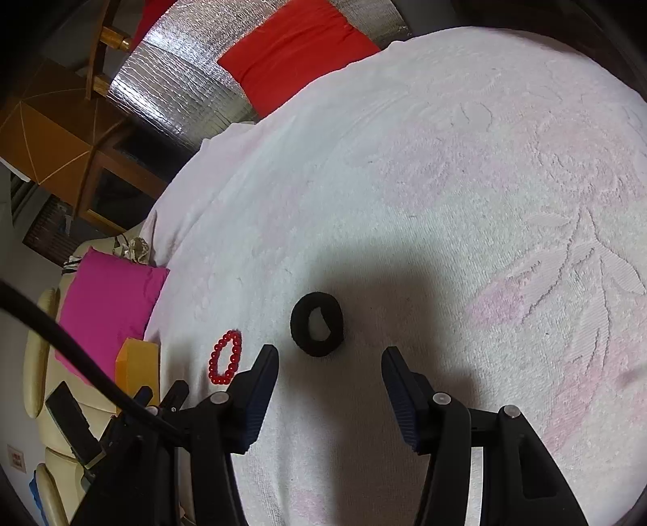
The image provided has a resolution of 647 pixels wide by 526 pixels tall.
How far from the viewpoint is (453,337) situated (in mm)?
121

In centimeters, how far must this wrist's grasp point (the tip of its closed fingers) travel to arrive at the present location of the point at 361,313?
4.2

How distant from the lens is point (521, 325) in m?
0.099

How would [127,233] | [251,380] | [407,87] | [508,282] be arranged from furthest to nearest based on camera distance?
[127,233] > [407,87] > [508,282] > [251,380]

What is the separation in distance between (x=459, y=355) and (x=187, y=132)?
3.699ft

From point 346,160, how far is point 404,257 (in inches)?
5.49

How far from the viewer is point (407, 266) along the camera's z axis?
0.154m

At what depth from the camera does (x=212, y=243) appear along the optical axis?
363 mm

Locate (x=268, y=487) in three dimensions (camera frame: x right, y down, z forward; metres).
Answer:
(-0.049, 0.166, 0.149)

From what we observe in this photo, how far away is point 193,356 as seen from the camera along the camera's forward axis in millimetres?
283

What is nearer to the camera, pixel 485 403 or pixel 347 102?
pixel 485 403

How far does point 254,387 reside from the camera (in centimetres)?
8.6

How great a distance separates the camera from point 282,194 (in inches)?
11.02

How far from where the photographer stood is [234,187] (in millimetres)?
423

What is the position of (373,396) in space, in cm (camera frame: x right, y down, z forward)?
(2.7, 6.7, 13.6)

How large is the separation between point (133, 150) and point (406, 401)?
1114 mm

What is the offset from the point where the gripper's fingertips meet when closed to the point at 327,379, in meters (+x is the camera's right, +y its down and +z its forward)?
(-0.001, 0.027, 0.029)

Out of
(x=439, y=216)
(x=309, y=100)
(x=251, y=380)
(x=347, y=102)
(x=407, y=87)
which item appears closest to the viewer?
(x=251, y=380)

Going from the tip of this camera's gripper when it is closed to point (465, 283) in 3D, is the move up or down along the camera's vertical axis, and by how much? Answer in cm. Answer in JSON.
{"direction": "up", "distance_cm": 3.7}

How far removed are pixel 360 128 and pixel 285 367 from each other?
0.261m

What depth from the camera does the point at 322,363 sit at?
0.166m

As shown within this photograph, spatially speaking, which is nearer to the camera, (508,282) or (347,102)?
(508,282)

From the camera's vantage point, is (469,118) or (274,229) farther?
(274,229)

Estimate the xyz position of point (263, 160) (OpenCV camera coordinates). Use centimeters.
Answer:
(-11.1, -21.1, 37.8)

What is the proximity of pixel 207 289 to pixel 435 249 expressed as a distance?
29.3cm

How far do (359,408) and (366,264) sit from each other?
0.318 ft

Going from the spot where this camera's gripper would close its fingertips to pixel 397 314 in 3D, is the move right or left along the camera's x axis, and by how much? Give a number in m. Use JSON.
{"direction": "right", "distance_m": 0.041}
